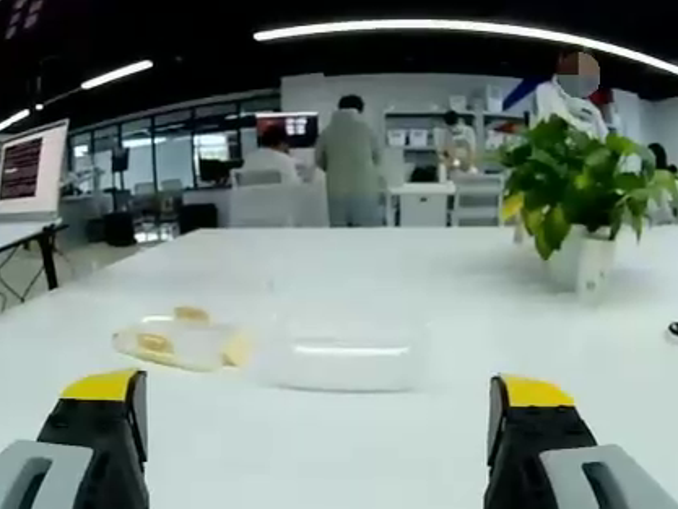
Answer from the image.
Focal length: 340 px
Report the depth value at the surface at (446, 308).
Approximately 527 millimetres

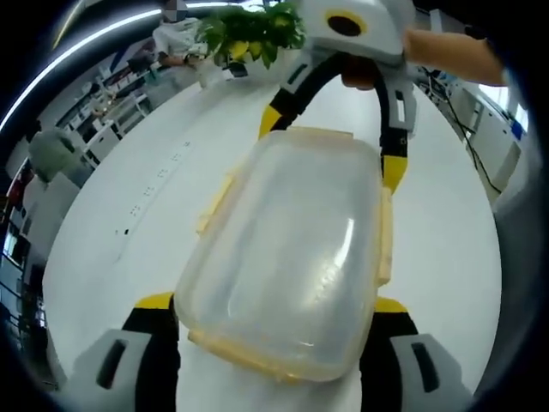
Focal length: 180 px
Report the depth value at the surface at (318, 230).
Approximately 101 millimetres

